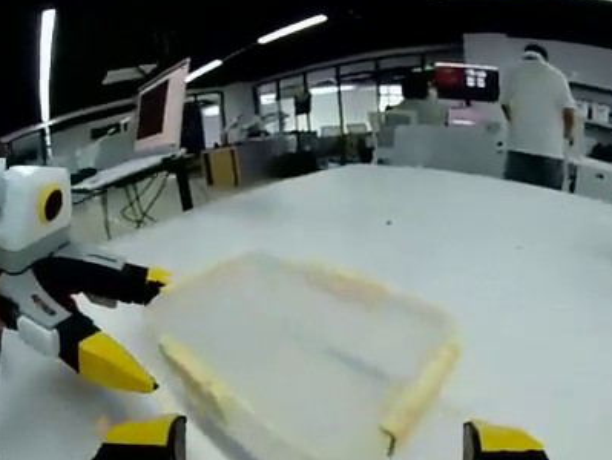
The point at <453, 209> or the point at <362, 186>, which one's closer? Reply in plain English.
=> In the comparison between the point at <362, 186> and the point at <453, 209>, the closer to the camera is the point at <453, 209>.
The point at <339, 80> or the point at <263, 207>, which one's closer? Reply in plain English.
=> In the comparison between the point at <263, 207> and the point at <339, 80>, the closer to the camera is the point at <263, 207>.
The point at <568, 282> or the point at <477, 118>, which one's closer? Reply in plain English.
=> In the comparison between the point at <477, 118> and the point at <568, 282>, the closer to the camera is the point at <568, 282>.
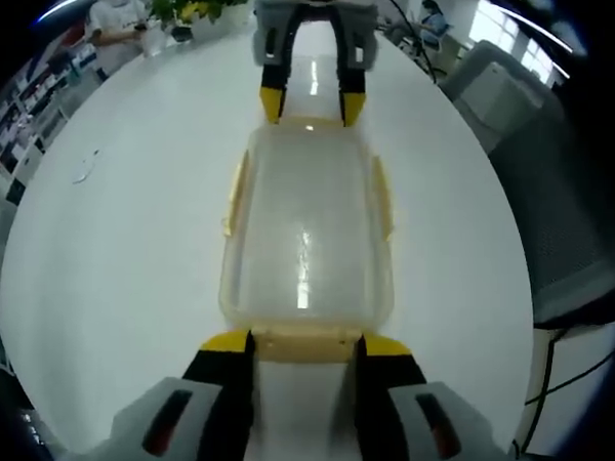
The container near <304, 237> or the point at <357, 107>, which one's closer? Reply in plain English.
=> In the comparison between the point at <357, 107> and the container near <304, 237>, the closer to the camera is the container near <304, 237>.
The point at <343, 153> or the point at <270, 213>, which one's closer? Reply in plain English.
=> In the comparison between the point at <270, 213> and the point at <343, 153>, the closer to the camera is the point at <270, 213>.
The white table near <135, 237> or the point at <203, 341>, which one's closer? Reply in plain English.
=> In the comparison between the point at <203, 341> and the white table near <135, 237>, the closer to the camera is the point at <203, 341>.
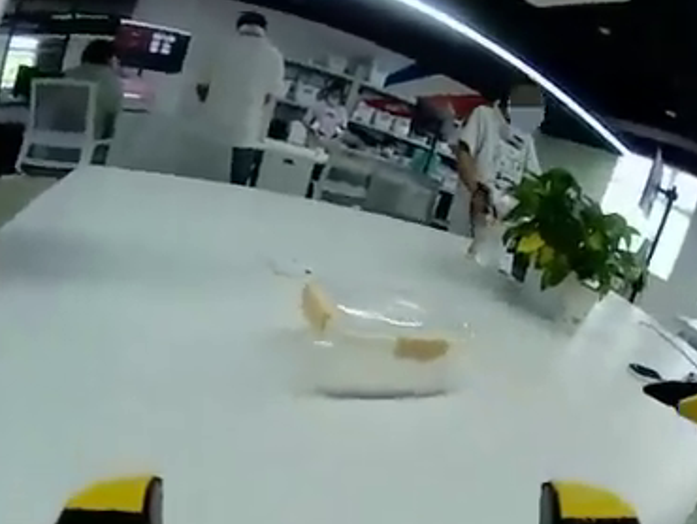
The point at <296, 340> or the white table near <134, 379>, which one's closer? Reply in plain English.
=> In the comparison between the white table near <134, 379> and the point at <296, 340>, the closer to the camera is the white table near <134, 379>.
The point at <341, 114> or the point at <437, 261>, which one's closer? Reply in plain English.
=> In the comparison between the point at <437, 261> and the point at <341, 114>, the closer to the camera is the point at <437, 261>.
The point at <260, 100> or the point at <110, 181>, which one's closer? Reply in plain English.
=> In the comparison between the point at <110, 181> and the point at <260, 100>, the closer to the camera is the point at <110, 181>.
